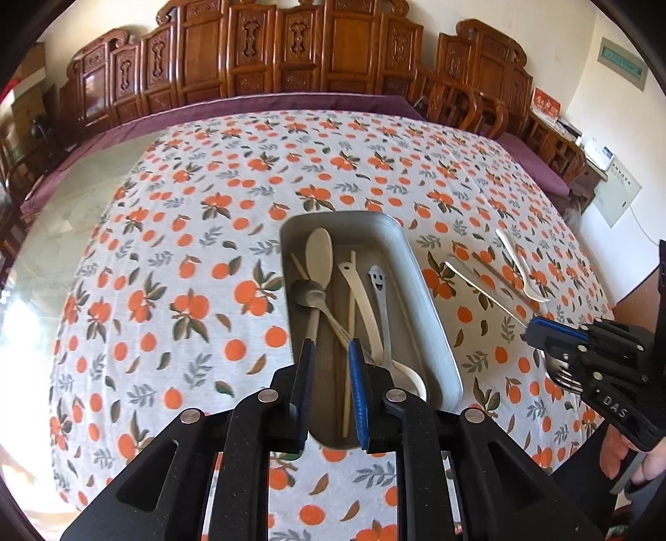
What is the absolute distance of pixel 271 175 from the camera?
14.36 inches

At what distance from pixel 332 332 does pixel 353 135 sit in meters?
0.424

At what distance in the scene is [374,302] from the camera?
26.2cm

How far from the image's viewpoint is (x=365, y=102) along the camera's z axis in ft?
2.932

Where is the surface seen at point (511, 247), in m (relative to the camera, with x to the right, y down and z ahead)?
(0.289, -0.058, 0.338)

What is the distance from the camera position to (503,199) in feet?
1.366

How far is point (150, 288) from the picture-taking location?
24.3 cm

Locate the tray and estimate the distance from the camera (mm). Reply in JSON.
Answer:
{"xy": [430, 310], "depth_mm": 208}

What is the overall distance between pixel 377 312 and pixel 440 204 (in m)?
0.229

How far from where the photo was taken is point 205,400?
0.629 feet

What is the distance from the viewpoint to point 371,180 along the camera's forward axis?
37.9 cm

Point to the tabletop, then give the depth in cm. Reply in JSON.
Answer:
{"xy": [174, 232], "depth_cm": 28.9}

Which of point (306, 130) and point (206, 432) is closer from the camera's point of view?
point (206, 432)

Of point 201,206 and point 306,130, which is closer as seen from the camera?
point 201,206

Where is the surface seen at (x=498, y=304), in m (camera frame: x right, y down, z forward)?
(0.211, 0.028, 0.277)

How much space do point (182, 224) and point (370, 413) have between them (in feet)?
1.097

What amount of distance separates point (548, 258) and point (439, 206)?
23.9cm

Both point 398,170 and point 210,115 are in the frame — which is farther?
point 210,115

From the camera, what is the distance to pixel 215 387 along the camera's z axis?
20.0 centimetres
